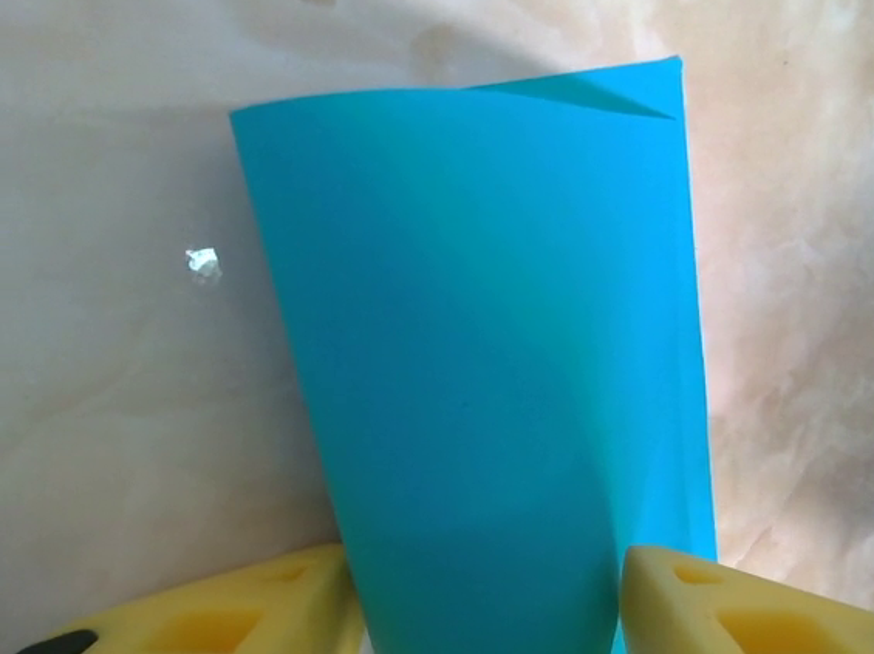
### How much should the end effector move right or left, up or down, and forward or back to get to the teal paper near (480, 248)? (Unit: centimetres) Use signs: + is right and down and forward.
0, -5, 0

